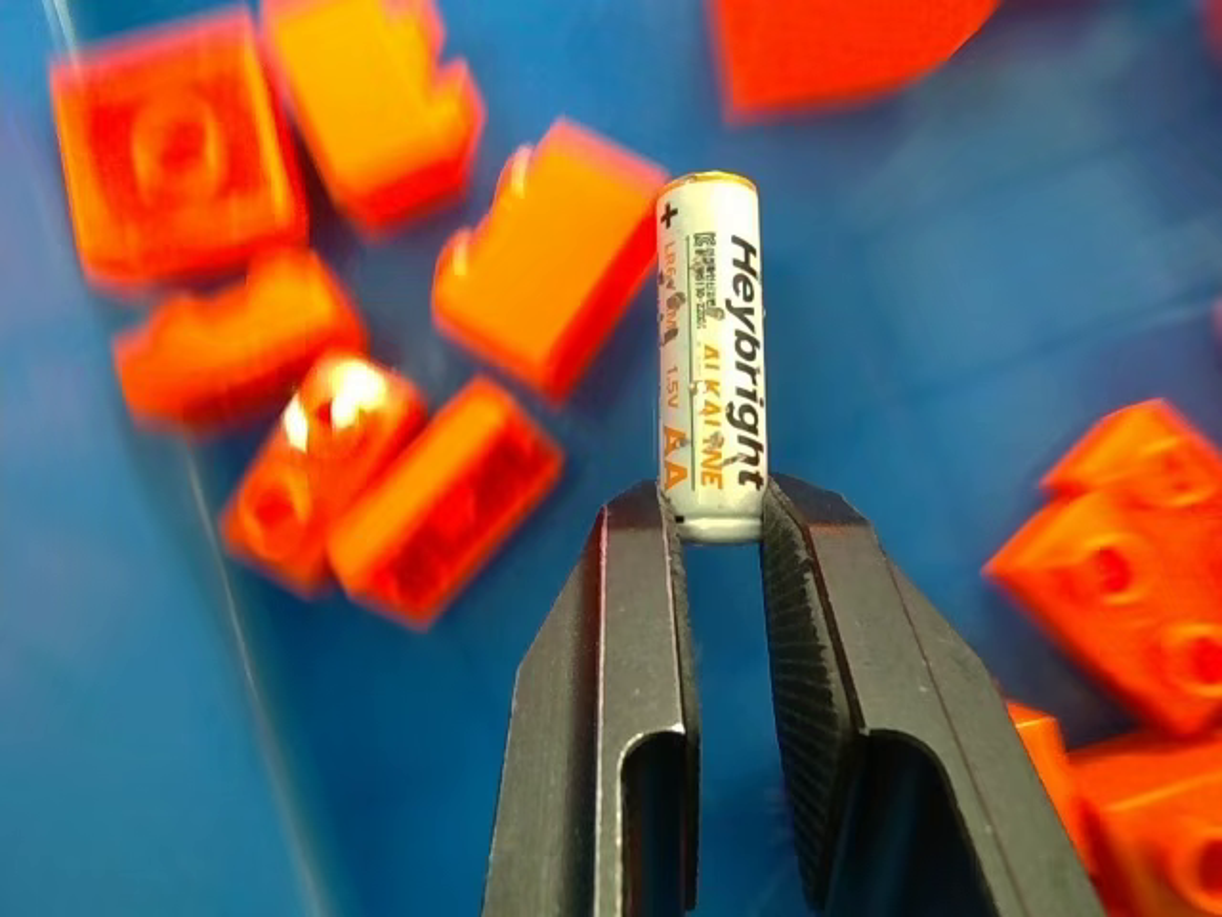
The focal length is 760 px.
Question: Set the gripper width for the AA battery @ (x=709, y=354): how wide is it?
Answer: 1.3 cm

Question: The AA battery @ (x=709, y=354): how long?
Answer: 5.0 cm

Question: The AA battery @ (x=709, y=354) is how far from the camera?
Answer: 9.9 cm

